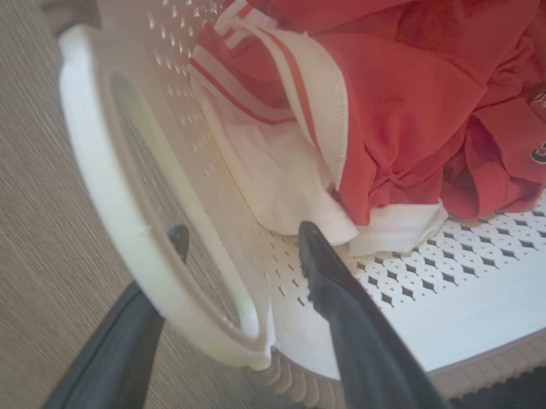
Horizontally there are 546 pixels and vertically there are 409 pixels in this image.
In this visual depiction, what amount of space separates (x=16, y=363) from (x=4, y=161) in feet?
0.755

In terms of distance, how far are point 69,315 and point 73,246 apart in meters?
0.082

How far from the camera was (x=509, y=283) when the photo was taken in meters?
0.150

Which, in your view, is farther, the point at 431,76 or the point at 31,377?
the point at 31,377

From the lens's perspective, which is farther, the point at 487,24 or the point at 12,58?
the point at 12,58

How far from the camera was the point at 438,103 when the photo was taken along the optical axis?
14.9 centimetres

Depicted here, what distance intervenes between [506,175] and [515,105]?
0.155 feet

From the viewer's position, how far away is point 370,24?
0.151 m

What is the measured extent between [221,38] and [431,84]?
4.33 inches

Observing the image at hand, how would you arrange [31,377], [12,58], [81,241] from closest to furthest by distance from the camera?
1. [12,58]
2. [81,241]
3. [31,377]

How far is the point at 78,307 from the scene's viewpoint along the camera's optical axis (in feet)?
0.868

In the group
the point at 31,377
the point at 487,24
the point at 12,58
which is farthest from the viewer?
the point at 31,377

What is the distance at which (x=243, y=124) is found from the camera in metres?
0.145

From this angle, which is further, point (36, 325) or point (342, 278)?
point (36, 325)

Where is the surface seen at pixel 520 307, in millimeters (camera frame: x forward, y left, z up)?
(140, -119, -50)

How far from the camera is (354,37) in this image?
0.146 meters

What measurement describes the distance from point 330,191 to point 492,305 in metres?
0.100

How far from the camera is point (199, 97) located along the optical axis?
0.452 feet

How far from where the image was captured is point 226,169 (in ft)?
0.468

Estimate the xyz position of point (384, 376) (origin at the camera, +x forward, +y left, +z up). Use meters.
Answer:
(0.059, -0.023, -0.035)

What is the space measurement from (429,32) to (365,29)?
36 millimetres

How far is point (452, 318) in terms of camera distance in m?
0.143

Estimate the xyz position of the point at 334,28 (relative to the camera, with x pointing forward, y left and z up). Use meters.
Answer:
(0.148, -0.033, 0.095)
